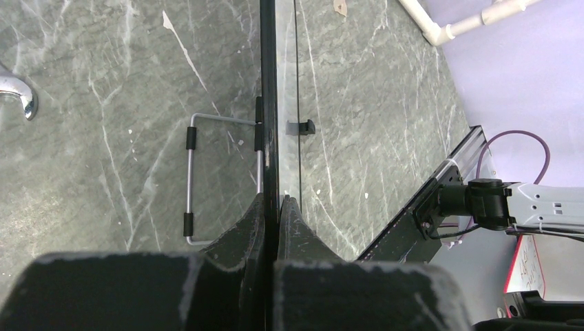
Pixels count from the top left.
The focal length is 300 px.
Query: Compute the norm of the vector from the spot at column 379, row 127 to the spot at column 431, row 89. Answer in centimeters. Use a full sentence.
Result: The spot at column 379, row 127 and the spot at column 431, row 89 are 21.6 cm apart.
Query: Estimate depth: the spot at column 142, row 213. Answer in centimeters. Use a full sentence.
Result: Seen from the camera, the spot at column 142, row 213 lies at a depth of 31.3 cm.
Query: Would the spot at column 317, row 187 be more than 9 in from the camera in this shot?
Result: Yes
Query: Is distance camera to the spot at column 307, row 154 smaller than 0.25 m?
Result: No
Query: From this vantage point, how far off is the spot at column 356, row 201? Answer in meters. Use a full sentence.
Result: The spot at column 356, row 201 sits 0.496 m from the camera.
